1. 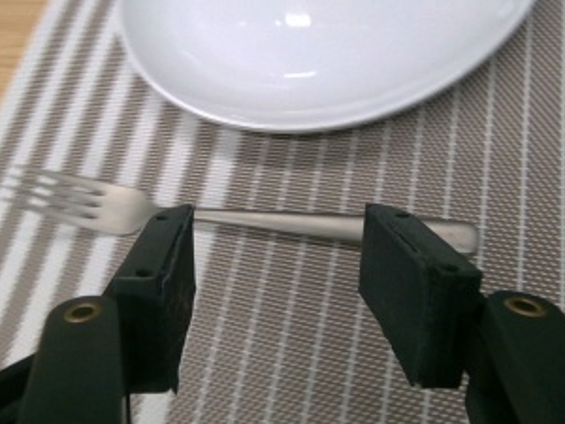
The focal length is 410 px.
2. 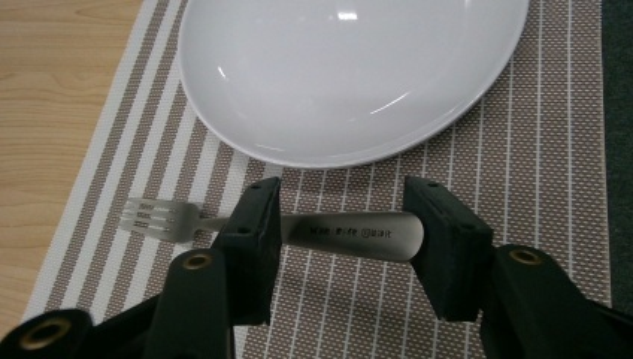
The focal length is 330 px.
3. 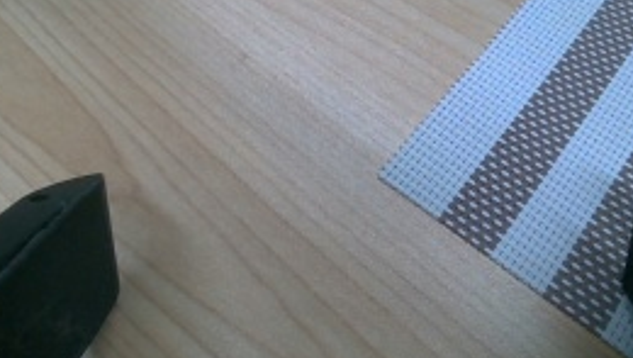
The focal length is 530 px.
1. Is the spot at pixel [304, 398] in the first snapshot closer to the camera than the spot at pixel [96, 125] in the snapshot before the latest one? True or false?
True
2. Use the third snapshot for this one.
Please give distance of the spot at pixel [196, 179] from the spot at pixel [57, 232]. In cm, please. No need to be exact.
About 4 cm
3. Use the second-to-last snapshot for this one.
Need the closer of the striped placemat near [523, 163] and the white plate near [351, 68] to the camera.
The striped placemat
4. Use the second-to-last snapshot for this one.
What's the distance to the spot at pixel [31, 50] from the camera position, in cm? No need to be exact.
About 28 cm
